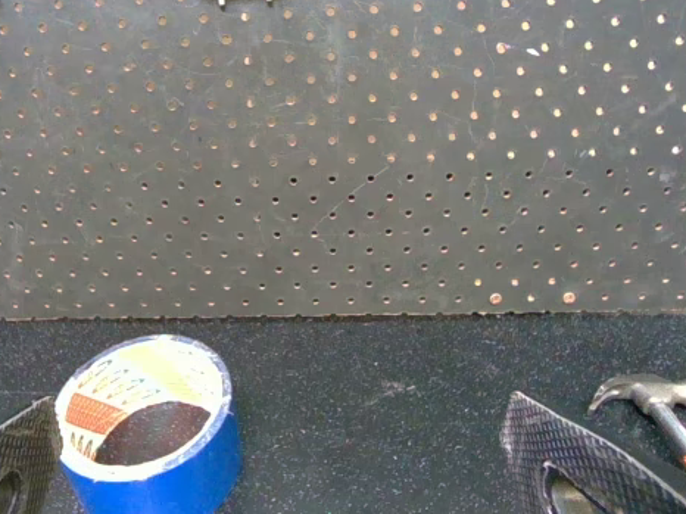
1. Fingertips to the hammer, what's the distance?
About 26.9 centimetres from the hammer.
2. To get my fingers lined up with the dark pegboard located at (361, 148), which way and how far do I move sideways?
4.7 centimetres to the right.
3. how far in front of the tool tip is the dark pegboard, along the approach
23.6 centimetres ahead.
4. How should the TCP move, along its own three axes, to reach the blue tape located at (184, 491)?
4.5 centimetres to the left, 12.3 centimetres down and 6.5 centimetres forward in the gripper frame.
